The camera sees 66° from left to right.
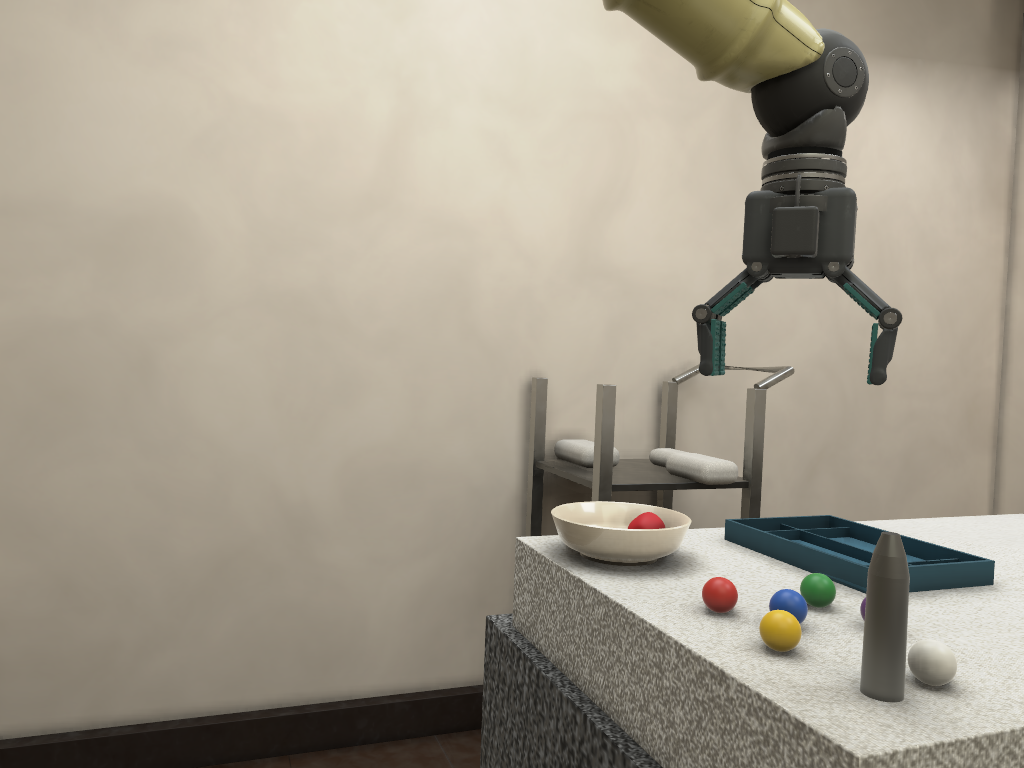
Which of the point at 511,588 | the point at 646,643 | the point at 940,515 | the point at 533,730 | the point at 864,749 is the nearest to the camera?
the point at 864,749

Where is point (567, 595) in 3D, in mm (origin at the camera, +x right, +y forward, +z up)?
(63, 896, -239)

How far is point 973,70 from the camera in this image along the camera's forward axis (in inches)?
114.19

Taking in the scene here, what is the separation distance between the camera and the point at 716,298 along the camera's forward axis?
639mm

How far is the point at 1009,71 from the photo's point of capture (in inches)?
116.69

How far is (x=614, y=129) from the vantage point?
2.402m

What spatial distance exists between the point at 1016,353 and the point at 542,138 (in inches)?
78.96

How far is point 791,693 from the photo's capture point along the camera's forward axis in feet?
1.912

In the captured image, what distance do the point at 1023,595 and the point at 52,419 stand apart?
6.477 feet

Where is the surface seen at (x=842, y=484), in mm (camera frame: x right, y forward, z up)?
(1158, 2777, -352)

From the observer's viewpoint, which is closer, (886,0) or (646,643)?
(646,643)

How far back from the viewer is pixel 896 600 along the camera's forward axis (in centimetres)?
57.2

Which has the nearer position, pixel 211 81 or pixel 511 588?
pixel 211 81

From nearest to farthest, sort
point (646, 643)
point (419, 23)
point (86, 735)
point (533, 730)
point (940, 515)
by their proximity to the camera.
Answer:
point (646, 643), point (533, 730), point (86, 735), point (419, 23), point (940, 515)

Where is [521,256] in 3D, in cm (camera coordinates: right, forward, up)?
(2.8, 231.6, 37.3)

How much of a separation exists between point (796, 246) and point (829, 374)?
2.322 meters

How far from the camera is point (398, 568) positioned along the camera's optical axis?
87.81 inches

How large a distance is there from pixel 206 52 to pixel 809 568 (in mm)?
1866

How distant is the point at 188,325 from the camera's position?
2.009 meters

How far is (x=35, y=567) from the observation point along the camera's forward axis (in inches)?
75.36

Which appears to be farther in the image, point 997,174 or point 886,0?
point 997,174

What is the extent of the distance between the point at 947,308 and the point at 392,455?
2.111 m

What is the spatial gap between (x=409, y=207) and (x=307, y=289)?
14.27 inches
